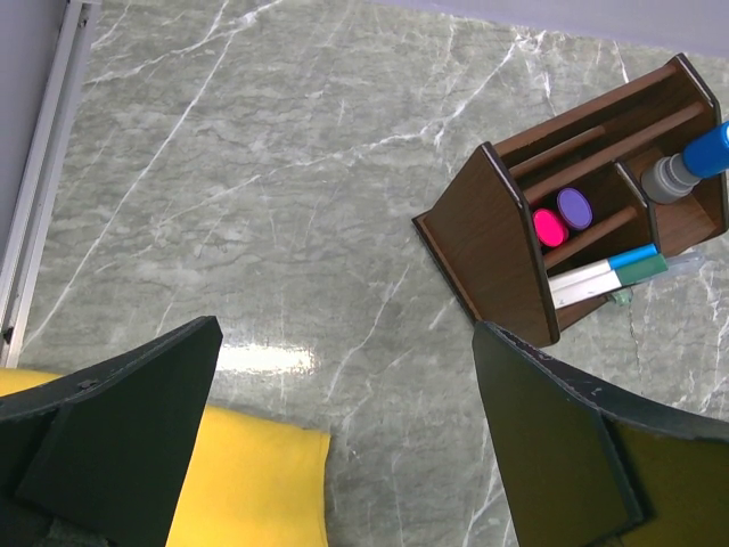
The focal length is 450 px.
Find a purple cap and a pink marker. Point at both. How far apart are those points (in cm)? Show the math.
Purple cap: pixel (575, 210), depth: about 26.7 cm
Pink marker: pixel (553, 233), depth: about 28.6 cm
Difference in the image plane: about 1.3 cm
Depth difference = 28.6 - 26.7 = 1.9 cm
Distance = sqrt(difference in the image plane^2 + depth difference^2) = sqrt(1.3^2 + 1.9^2) = 2.3 cm
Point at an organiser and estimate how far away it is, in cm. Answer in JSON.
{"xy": [494, 270], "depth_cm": 31.4}
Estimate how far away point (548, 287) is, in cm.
27.8
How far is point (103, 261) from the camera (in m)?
0.347
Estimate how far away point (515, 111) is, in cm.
45.0
